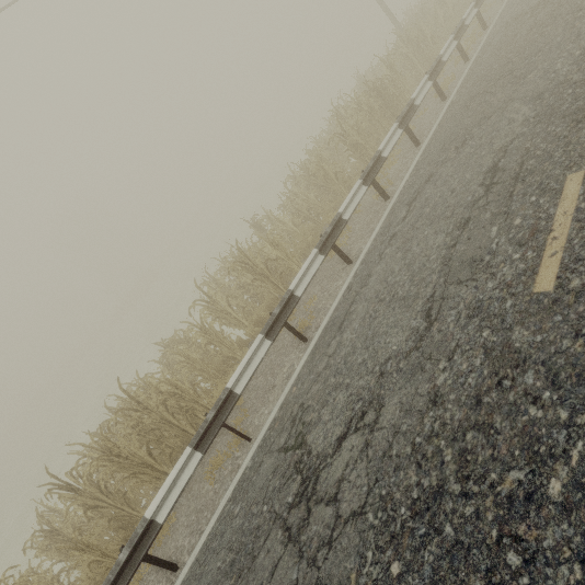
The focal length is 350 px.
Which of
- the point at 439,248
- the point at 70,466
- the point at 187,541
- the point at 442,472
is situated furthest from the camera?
the point at 70,466

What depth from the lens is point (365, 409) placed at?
4037mm

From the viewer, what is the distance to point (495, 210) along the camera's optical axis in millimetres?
4594

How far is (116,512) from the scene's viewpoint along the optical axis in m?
6.88

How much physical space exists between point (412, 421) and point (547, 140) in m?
4.31

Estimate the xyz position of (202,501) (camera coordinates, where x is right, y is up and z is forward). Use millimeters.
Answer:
(-1508, -3516, 5839)

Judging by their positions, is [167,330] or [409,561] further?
[167,330]

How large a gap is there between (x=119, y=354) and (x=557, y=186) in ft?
114

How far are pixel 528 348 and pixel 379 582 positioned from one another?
7.59 feet

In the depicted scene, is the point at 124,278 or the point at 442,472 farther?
the point at 124,278

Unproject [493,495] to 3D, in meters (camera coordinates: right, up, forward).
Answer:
(1.49, -1.51, 2.46)

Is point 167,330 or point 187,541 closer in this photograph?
point 187,541

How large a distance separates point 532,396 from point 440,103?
968 centimetres

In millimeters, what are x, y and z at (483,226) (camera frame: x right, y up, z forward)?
(2553, 877, 4575)

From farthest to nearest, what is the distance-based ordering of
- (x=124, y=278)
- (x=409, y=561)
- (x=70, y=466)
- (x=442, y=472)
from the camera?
(x=124, y=278) > (x=70, y=466) > (x=442, y=472) > (x=409, y=561)

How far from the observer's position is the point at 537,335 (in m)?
3.01

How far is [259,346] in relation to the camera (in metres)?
5.96

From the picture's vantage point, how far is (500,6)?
38.4 feet

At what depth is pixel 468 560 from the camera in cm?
232

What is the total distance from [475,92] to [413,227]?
4.39 m

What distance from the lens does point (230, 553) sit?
4217 mm

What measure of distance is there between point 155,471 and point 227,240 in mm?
24311

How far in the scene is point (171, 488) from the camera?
16.4 feet
